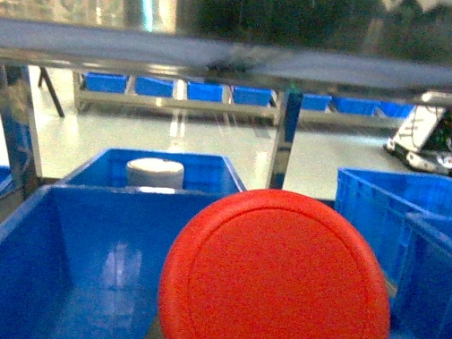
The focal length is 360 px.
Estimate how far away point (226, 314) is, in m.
0.06
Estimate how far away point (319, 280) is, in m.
0.06
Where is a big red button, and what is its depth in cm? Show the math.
Pixel: (274, 299)
Endpoints: (158, 299), (388, 299)
Span in the image = 388 - 158 = 230 px
Actual span ≈ 4.1 cm
Distance = focal length * actual span / span in the image = 360 * 4.1 / 230 = 6.4 cm
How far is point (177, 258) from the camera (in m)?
0.07
